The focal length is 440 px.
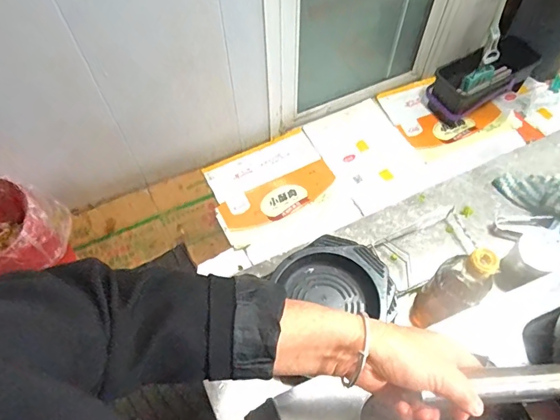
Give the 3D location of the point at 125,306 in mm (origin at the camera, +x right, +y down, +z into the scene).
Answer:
(-120, 75, 343)

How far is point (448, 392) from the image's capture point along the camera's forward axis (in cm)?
35.3

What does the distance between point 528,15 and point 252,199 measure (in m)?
1.274

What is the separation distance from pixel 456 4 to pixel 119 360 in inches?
69.13

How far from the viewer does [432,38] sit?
1.743 m

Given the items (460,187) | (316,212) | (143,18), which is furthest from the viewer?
(316,212)

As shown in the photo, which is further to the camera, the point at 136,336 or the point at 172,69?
the point at 172,69

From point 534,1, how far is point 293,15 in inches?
38.87

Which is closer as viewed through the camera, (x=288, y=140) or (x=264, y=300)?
(x=264, y=300)

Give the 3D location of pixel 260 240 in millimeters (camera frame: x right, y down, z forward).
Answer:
(-69, 110, 1591)

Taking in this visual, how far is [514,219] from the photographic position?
737 mm

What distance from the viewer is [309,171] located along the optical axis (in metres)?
1.723

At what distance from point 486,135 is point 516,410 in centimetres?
145.7

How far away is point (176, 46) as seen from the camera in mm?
1390

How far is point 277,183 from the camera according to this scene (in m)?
1.686

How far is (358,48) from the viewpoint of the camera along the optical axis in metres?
1.954

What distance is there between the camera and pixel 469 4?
165.1cm

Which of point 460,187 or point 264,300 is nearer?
point 264,300

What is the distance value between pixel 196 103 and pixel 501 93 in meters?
1.222

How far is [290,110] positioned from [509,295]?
4.093 ft

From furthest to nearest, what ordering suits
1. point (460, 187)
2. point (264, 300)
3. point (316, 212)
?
1. point (316, 212)
2. point (460, 187)
3. point (264, 300)

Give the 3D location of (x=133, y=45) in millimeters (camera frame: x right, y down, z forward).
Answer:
(-462, -518, 1385)

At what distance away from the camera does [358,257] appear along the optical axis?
2.169ft
